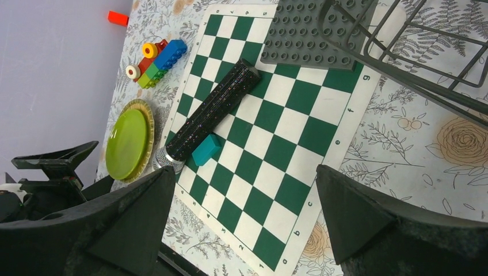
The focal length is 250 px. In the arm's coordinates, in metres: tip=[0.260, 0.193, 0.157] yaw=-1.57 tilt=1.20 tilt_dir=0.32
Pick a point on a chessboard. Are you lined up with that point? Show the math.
Chessboard: at (287, 131)
Where the gripper would land if lowered straight down: (337, 180)
Offset right in the picture ≈ -0.056 m
Offset up in the picture ≈ 0.062 m
Picture right, in the arm's axes = (cos(yaw), sin(yaw)) = (cos(-1.57), sin(-1.57)) = (0.001, -1.000)
Picture up, in the arm's axes = (-sin(yaw), cos(yaw)) = (1.000, 0.001)
Move = offset right * picture right + offset up * picture up = -0.056 * (0.001, -1.000) + 0.062 * (1.000, 0.001) = (0.062, 0.056) m
Target = tip + move = (0.260, 0.193) + (0.062, 0.056) = (0.322, 0.249) m
Distance to move = sqrt(0.062^2 + 0.056^2) = 0.084 m
Lined up (within 0.02 m)? 0.084 >= 0.02, so no
